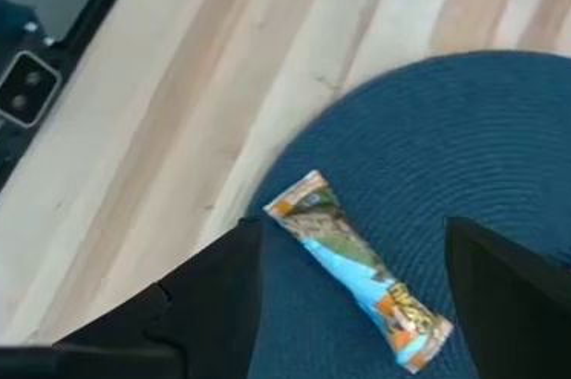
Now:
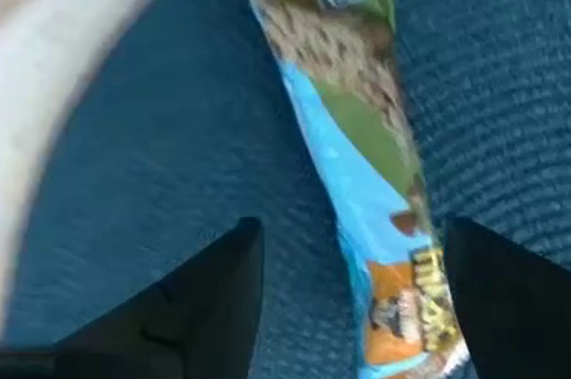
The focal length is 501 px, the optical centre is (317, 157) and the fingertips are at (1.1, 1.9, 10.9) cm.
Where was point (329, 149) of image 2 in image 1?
[334, 263]
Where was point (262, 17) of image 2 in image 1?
[284, 224]
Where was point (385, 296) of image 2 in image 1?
[387, 314]
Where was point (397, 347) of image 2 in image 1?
[406, 336]
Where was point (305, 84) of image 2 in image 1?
[313, 242]
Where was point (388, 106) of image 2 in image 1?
[348, 235]
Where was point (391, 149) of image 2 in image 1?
[357, 250]
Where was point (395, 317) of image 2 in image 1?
[396, 322]
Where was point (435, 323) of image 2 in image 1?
[416, 317]
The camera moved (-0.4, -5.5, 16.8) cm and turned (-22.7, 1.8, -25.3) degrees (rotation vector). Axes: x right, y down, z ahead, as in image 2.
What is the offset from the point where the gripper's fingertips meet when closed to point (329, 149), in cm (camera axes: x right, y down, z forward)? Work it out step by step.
Same point in image 1: (334, 263)
Lens distortion: small
With the camera's turn undone = (334, 263) rotated by (22.7, -1.8, 25.3) degrees = (315, 62)
Disparity in y = 62 − 149 = -87 px
Pixels from centre = 62 − 157 = -95 px
Depth = (focal length × move down − pixels from centre × move ahead) / disparity = (501 × (-5.5) − (-95) × 16.8) / (-87) = (-2755.5 − (-1596)) / (-87) = -1159.5 / (-87) = 13.3 cm
Right of the camera = (x − centre x) × depth / focal length = (329 − 317) × 13.3 / 501 = 0.3 cm
Down from the camera = (y − centre y) × depth / focal length = (149 − 157) × 13.3 / 501 = -0.2 cm
Offset = (right, down, depth) − fingertips = (0.3, -0.2, 13.3) − (1.1, 1.9, 10.9) = (-0.8, -2.1, 2.4) cm
Is that point where the fingertips would close? no
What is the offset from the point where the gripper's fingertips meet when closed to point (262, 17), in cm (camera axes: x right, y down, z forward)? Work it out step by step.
Same point in image 1: (284, 224)
Lens distortion: small, but the point shifts too little to triangulate reliably
Estimated depth ≈ 13.2 cm
Right of the camera = (x − centre x) × depth / focal length = (262 − 317) × 13.2 / 501 = -1.4 cm
Down from the camera = (y − centre y) × depth / focal length = (17 − 157) × 13.2 / 501 = -3.7 cm
Offset = (right, down, depth) − fingertips = (-1.4, -3.7, 13.2) − (1.1, 1.9, 10.9) = (-2.5, -5.6, 2.3) cm
Is that point where the fingertips would close? no
